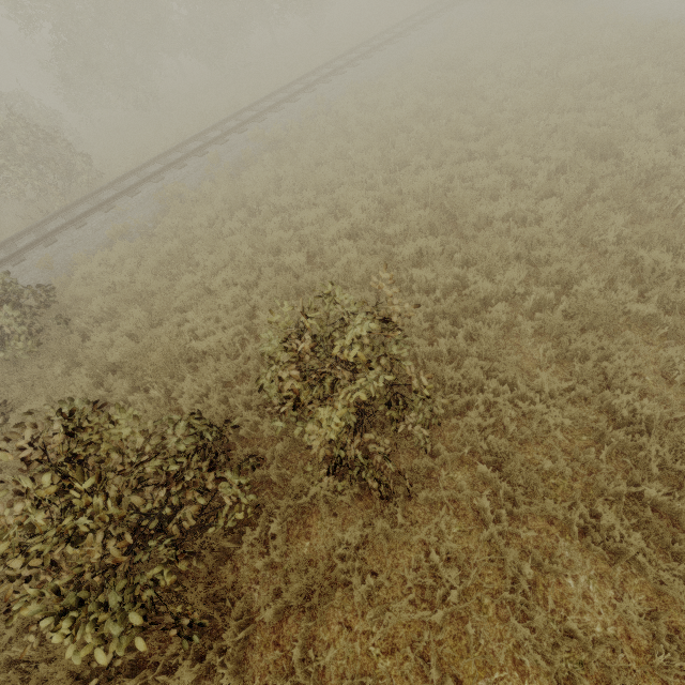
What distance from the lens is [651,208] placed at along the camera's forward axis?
6465mm

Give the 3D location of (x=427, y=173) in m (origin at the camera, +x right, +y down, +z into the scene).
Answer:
(2.22, -4.40, 8.95)

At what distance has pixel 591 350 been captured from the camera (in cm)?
475

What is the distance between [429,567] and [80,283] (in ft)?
35.3

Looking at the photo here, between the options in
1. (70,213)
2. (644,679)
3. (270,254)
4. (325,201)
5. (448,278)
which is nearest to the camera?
(644,679)

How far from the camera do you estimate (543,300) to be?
5.73m

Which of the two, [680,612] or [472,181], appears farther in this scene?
[472,181]

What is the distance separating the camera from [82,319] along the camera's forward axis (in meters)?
8.16

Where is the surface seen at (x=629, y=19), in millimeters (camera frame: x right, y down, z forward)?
(10305, -11571, 12281)

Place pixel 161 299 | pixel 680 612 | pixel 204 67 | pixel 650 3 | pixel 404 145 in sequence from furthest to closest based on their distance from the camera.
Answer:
pixel 204 67, pixel 650 3, pixel 404 145, pixel 161 299, pixel 680 612

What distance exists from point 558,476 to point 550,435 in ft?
1.58

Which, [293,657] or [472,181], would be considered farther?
[472,181]

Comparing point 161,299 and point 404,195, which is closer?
point 161,299

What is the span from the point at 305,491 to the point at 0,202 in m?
20.6

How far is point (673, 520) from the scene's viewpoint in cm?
371

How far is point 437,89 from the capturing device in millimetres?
12602

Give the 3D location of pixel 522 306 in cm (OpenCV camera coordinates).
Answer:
(311, -62, 591)

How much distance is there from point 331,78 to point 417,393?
57.2ft

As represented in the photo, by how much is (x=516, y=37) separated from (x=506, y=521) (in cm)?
1826

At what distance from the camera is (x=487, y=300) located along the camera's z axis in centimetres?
607

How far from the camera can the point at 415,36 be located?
17328 mm

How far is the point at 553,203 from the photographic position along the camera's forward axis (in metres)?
7.04
